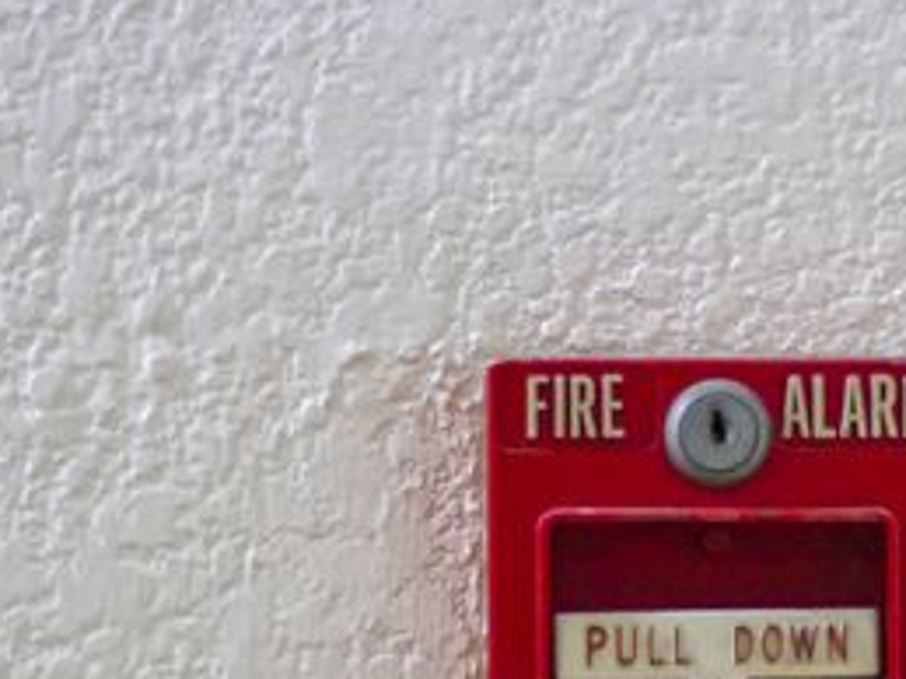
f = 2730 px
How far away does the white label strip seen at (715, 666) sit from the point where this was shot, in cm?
Roughly 58 cm
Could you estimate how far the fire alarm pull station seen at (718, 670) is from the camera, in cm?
Roughly 58 cm
